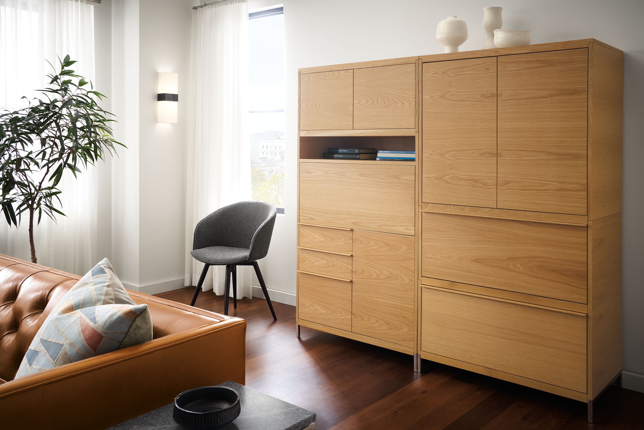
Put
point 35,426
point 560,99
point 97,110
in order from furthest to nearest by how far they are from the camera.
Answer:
1. point 97,110
2. point 560,99
3. point 35,426

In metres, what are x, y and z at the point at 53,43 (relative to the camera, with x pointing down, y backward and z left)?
(-1.37, -4.08, 2.14)

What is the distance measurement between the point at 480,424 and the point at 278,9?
11.5 ft

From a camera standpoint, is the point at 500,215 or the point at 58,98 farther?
the point at 58,98

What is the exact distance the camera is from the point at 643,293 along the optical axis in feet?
8.73

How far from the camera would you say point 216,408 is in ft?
4.14

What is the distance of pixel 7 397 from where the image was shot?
1.15 m

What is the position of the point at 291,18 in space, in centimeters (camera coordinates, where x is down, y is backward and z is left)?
(-158, -412, 25)

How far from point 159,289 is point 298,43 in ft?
8.11

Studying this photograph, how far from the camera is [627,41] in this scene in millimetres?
2619

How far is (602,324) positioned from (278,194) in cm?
269

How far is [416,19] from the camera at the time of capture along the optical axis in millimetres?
3398

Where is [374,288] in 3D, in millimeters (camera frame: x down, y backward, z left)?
(449, -3109, -320)

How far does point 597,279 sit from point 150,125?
3.62 meters

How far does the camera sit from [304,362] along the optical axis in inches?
121

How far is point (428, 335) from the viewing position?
9.52ft

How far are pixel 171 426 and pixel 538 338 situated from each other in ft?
6.34

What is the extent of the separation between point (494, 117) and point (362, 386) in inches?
61.6

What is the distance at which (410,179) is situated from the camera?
2906 mm

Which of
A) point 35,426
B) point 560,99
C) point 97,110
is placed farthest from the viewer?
point 97,110

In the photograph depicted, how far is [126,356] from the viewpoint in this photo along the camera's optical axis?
1.36 metres

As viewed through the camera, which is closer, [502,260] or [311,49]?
[502,260]

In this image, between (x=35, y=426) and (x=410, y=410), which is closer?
(x=35, y=426)
